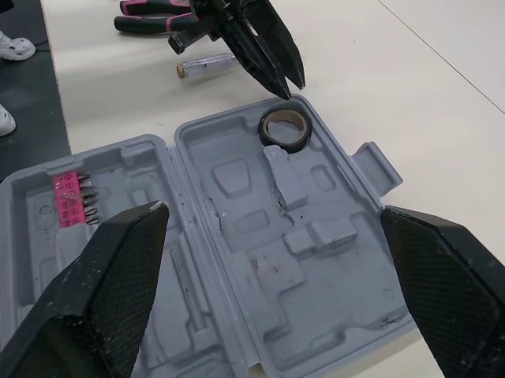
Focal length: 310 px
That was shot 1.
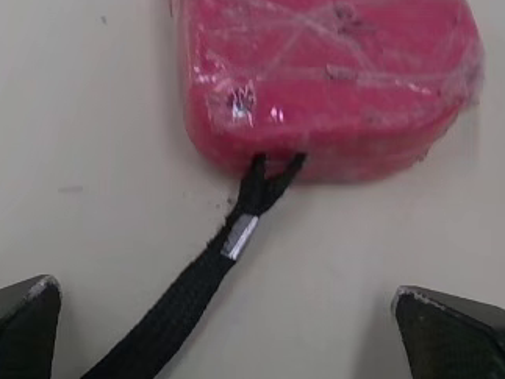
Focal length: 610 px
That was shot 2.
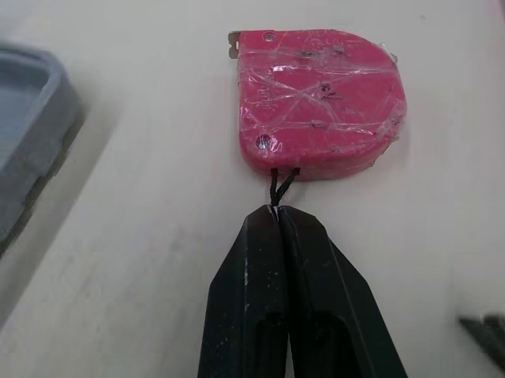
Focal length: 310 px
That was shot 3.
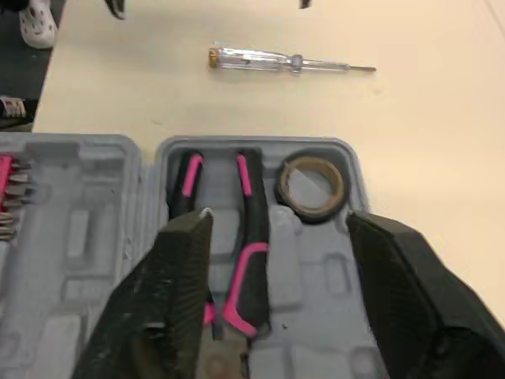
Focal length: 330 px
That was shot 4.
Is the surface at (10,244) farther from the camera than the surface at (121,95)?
No
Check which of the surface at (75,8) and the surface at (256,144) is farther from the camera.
The surface at (75,8)
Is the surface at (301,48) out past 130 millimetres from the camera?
Yes
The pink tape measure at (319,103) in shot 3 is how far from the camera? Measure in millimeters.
Approximately 103 millimetres
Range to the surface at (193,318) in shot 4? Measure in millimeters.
Approximately 74 millimetres
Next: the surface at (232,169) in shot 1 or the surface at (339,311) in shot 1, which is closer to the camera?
The surface at (339,311) in shot 1
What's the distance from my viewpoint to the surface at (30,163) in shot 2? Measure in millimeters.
Approximately 110 millimetres
